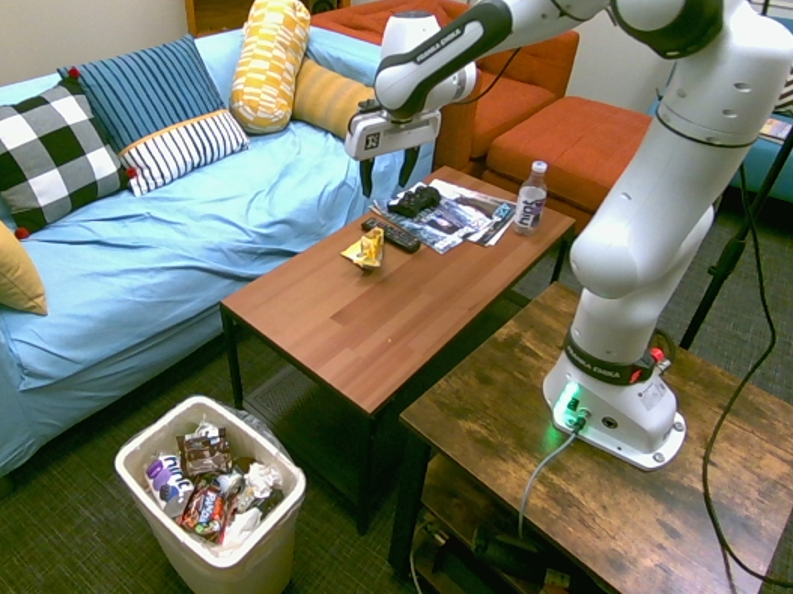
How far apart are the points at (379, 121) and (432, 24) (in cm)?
18.3
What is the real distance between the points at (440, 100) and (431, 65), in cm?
9.4
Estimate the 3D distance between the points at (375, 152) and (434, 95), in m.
0.207
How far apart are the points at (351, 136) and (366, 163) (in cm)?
6.9
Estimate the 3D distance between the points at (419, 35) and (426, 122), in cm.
20.3
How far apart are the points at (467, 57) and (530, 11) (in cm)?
9.6
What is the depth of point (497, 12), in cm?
75.8
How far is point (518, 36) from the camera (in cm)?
77.2
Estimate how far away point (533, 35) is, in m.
0.773
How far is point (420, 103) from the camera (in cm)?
88.7
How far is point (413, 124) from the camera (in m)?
1.104
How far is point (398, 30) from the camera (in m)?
0.961
